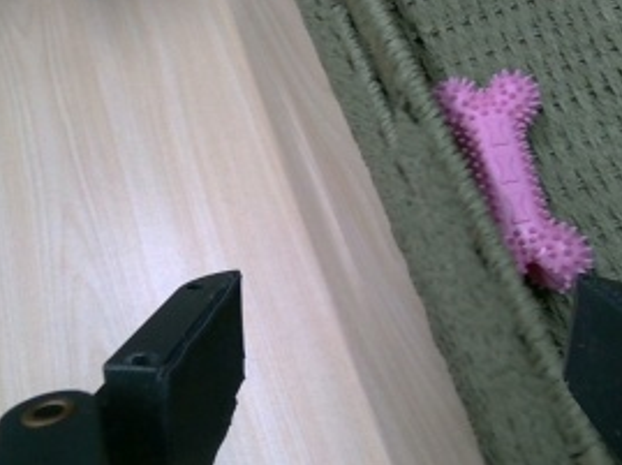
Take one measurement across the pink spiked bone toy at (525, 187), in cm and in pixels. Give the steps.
Real size ~ 10.6 cm
Opposite edges: (486, 90), (566, 289)
Size in the image = sqrt((566 - 486)**2 + (289 - 90)**2) = 214 px
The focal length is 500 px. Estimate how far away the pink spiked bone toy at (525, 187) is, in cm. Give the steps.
Depth = focal length * real size / size in the image = 500 * 10.6 / 214 = 24.8 cm
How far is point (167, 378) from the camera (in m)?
0.07
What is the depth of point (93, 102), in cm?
30.9
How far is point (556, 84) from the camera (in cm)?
28.4
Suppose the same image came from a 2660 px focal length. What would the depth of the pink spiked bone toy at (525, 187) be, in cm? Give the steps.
Depth = focal length * real size / size in the image = 2660 * 10.6 / 214 = 131.8 cm
